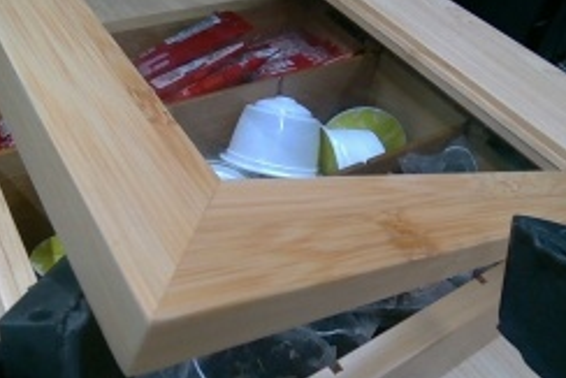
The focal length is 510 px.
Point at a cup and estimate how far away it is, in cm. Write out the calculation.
Position in the image: (274, 147)
Endpoints: (235, 132), (318, 140)
Apparent span = sqrt((318 - 235)^2 + (140 - 132)^2) = 83 px
True span ≈ 4.0 cm
Distance = focal length * true span / apparent span = 510 * 4.0 / 83 = 24.6 cm
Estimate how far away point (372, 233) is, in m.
0.10
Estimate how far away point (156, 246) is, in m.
0.07
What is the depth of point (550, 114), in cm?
40.6
